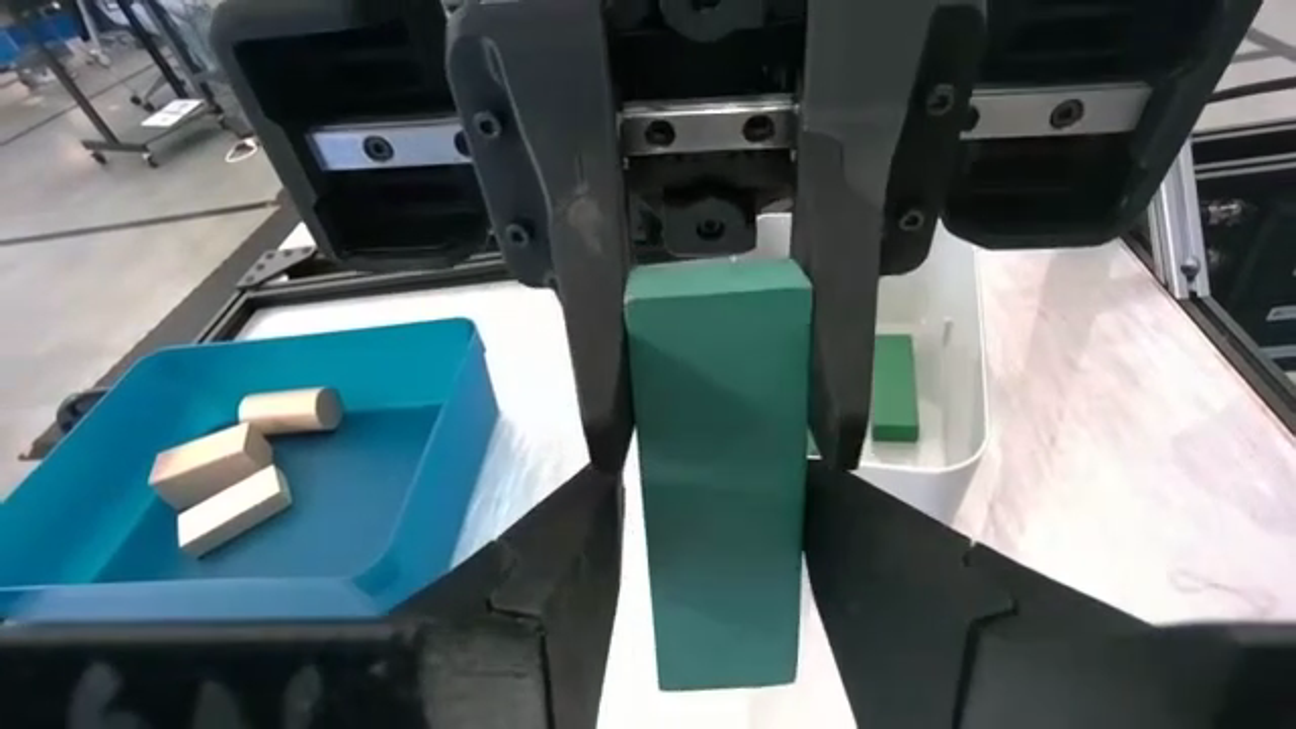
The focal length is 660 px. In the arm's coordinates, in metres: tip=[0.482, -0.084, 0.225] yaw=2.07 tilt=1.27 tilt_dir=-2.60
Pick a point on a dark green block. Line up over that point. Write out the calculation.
Dark green block: pixel (721, 466)
Where the gripper would land: (714, 484)
Offset right in the picture ≈ 0.002 m
Offset up in the picture ≈ -0.005 m (as if seen from straight overhead; perspective puts the point's pixel above the landing spot)
Picture right, in the arm's axes = (cos(yaw), sin(yaw)) = (cos(2.07), sin(2.07)) = (-0.479, 0.878)
Picture up, in the arm's axes = (-sin(yaw), cos(yaw)) = (-0.878, -0.479)
Move = offset right * picture right + offset up * picture up = 0.002 * (-0.479, 0.878) + (-0.005) * (-0.878, -0.479) = (0.003, 0.004) m
New position = tip + move = (0.482, -0.084) + (0.003, 0.004) = (0.485, -0.080) m
Distance to move = sqrt(0.003^2 + 0.004^2) = 0.005 m
Already lined up (within 0.02 m)? 0.005 < 0.02, so yes
